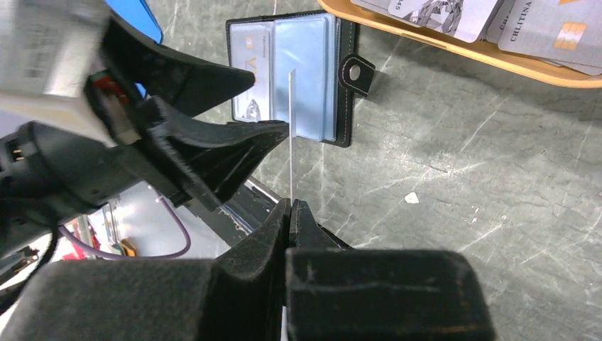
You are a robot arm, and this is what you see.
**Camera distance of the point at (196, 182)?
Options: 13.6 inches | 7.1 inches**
7.1 inches

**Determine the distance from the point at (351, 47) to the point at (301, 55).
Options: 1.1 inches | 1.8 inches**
1.8 inches

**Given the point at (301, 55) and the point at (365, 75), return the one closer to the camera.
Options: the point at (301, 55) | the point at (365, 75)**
the point at (365, 75)

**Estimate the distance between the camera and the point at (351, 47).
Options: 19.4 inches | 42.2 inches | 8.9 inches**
8.9 inches

